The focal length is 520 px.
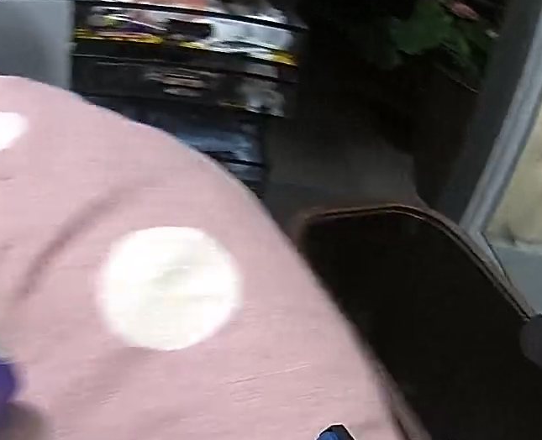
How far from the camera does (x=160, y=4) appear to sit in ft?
2.22

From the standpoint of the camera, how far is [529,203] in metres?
1.67

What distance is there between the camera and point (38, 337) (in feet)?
0.67

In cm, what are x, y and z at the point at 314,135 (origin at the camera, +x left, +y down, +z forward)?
(-20.6, -37.8, 231.5)

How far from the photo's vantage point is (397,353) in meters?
0.54

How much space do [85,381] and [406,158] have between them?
7.631 feet

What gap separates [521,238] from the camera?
1759 millimetres

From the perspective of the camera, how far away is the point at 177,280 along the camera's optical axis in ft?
0.77

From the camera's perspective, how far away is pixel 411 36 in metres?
1.97

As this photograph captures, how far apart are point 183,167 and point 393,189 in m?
1.86

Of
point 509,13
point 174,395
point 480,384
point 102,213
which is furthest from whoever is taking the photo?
point 509,13

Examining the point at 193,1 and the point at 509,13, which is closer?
the point at 193,1

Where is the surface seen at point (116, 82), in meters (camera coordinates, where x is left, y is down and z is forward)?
(0.210, -0.201, 0.700)

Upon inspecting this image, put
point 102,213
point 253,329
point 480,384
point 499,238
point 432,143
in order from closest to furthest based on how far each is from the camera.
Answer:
point 253,329 < point 102,213 < point 480,384 < point 499,238 < point 432,143

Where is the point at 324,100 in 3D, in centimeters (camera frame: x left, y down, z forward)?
(-30.7, -63.5, 271.9)

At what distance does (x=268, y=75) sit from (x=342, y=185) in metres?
1.29

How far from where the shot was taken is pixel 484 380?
1.472 ft

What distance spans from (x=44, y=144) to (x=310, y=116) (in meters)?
2.27

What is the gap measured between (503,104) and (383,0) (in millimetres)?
1469

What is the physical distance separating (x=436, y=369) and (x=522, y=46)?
1.29 m

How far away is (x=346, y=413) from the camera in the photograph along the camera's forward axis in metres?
0.20

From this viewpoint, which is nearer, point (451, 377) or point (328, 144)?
point (451, 377)

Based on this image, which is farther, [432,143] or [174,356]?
[432,143]
